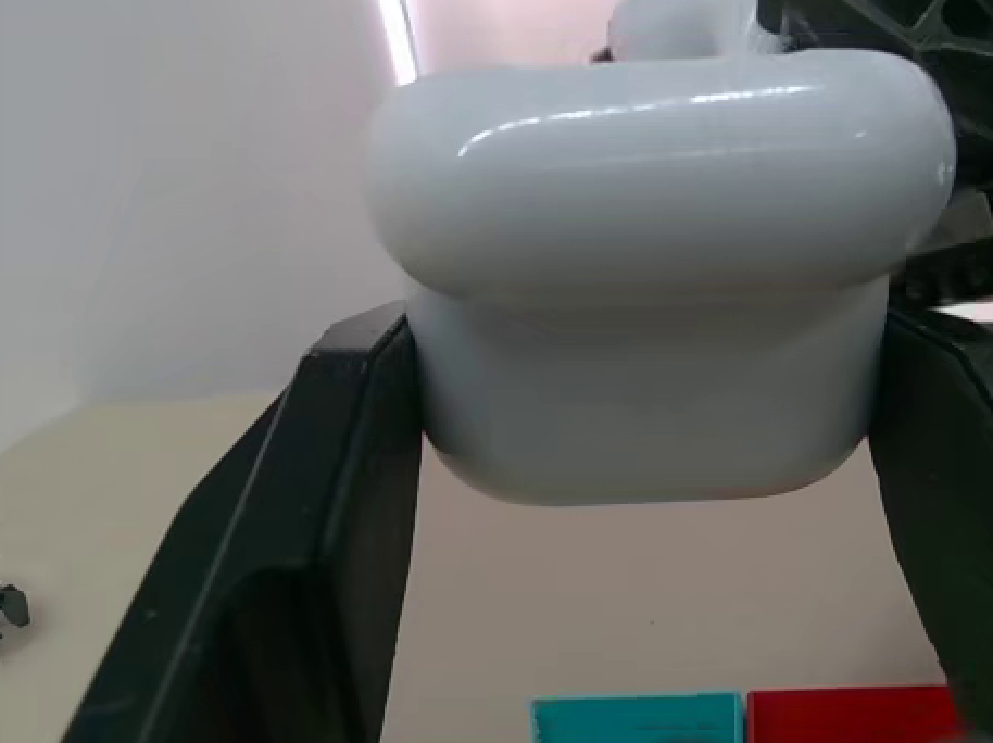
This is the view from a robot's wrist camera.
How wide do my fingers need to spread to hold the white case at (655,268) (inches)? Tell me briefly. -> 2 inches wide.
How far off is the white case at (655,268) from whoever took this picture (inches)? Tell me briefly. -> That's 3 inches.
